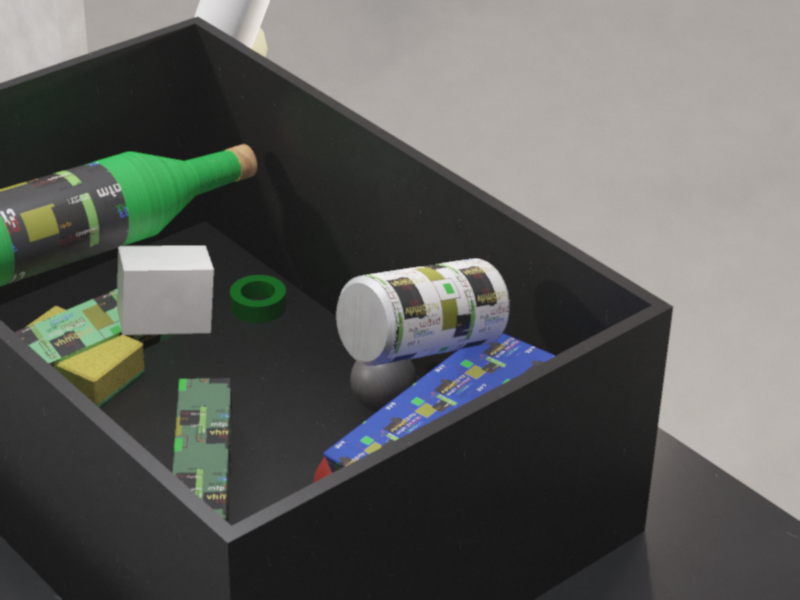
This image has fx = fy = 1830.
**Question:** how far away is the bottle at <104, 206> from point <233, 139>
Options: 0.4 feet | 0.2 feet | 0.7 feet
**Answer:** 0.7 feet

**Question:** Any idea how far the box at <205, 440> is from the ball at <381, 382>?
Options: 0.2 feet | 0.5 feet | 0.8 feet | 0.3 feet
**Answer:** 0.5 feet

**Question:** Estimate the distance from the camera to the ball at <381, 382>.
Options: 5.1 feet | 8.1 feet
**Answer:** 5.1 feet

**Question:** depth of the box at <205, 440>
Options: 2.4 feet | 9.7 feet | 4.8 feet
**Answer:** 4.8 feet

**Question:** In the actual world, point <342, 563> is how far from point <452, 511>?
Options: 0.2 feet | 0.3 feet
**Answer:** 0.3 feet

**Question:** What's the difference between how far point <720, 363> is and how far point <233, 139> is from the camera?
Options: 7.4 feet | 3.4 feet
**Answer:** 3.4 feet

